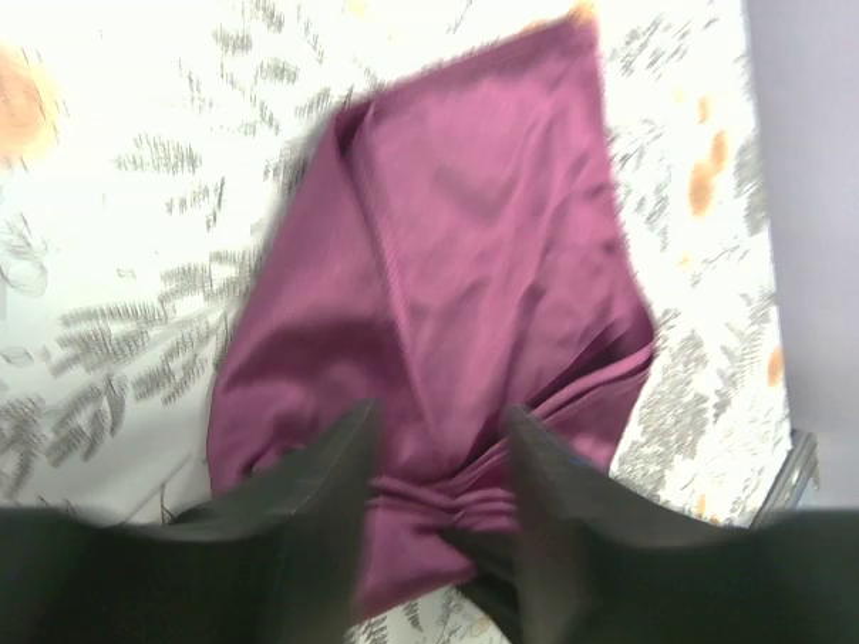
Operator: Can you tell me the distance from the gripper's fingers to the purple napkin located at column 447, row 280 (centimetres)? Number only.
Robot: 9.7
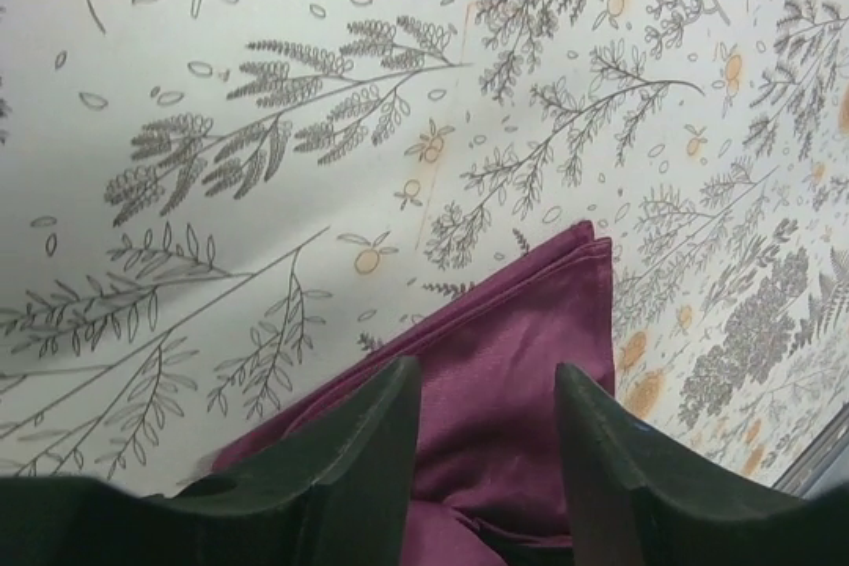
Operator: Can you tell me the distance from the gripper's fingers to the purple napkin located at column 491, row 349 (centimetres)? Number only.
Robot: 9.9
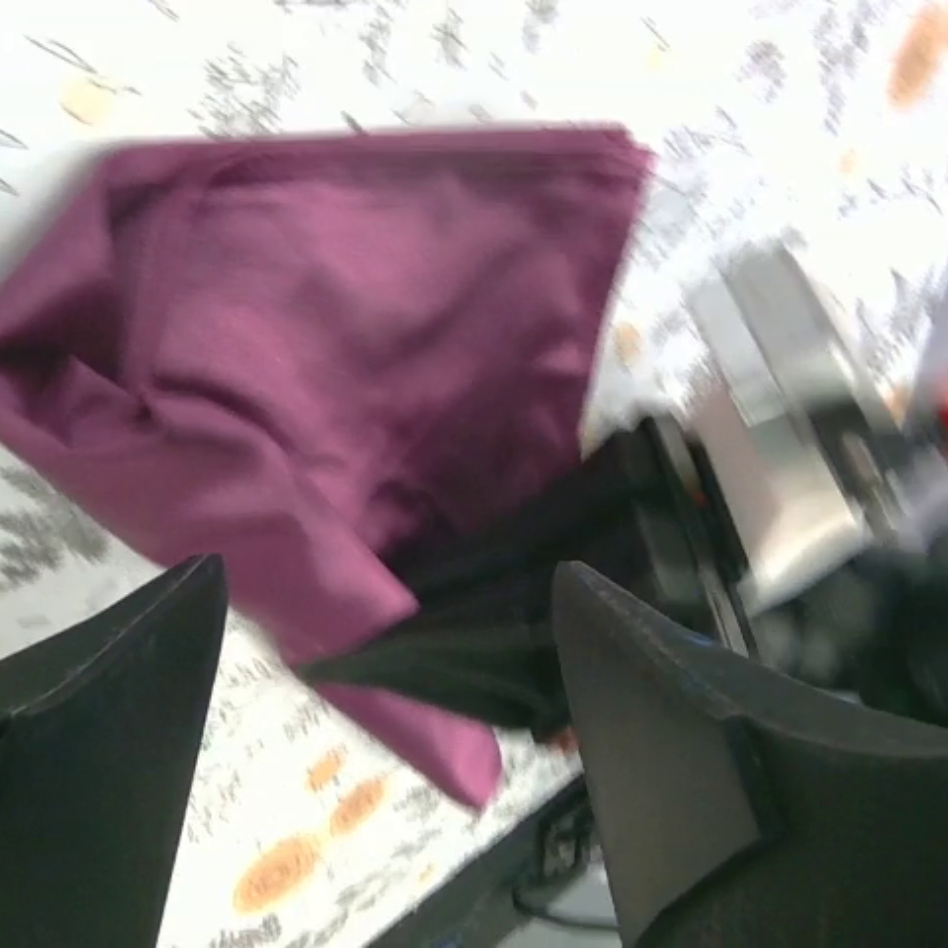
Operator: Can you tell me the distance from the gripper's fingers to the purple napkin located at column 301, row 360 (centimetres)? Number only.
Robot: 8.5
